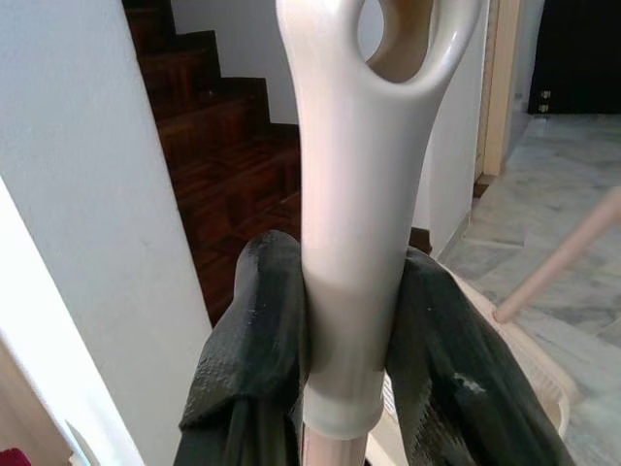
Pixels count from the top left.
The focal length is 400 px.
Question: Between pixel [329, 356] and pixel [115, 59], which is nearer the lens?
Answer: Pixel [329, 356] is closer.

Question: Between pixel [325, 288] and pixel [19, 173], which is nearer the lens?
Answer: Pixel [325, 288] is closer.

Question: Between pixel [79, 78] and pixel [437, 276], which is nearer the lens?
Answer: Pixel [437, 276] is closer.

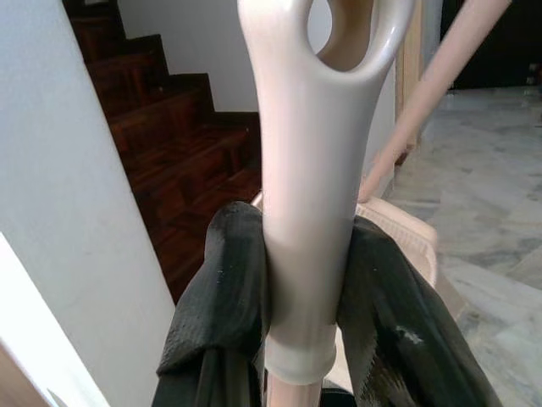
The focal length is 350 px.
Question: Between pixel [526, 360] and pixel [63, 19], which is nearer the lens?
Answer: Pixel [63, 19] is closer.

Question: Between pixel [100, 394] and pixel [63, 47], which is nearer the lens?
Answer: Pixel [63, 47] is closer.

Question: Between pixel [439, 303] and pixel [105, 146], which is nearer the lens?
Answer: Pixel [439, 303] is closer.

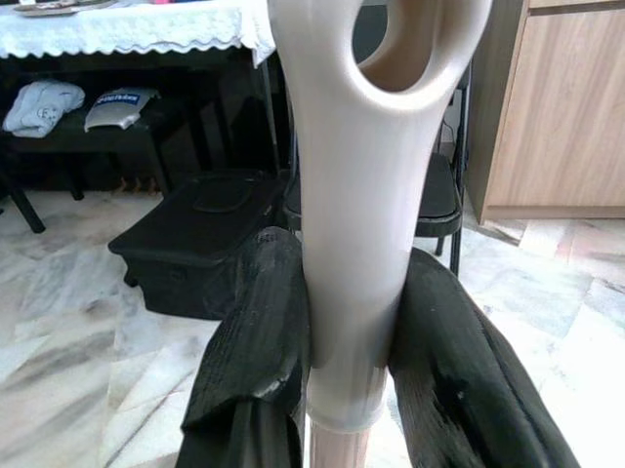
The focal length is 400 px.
Question: Between pixel [379, 361] and pixel [147, 452], which is nearer the lens?
Answer: Pixel [379, 361] is closer.

Question: Between pixel [343, 260] and pixel [556, 277], which is nearer the lens?
Answer: Pixel [343, 260] is closer.

Question: Between pixel [120, 351] and pixel [107, 431], which is nearer the lens?
Answer: Pixel [107, 431] is closer.

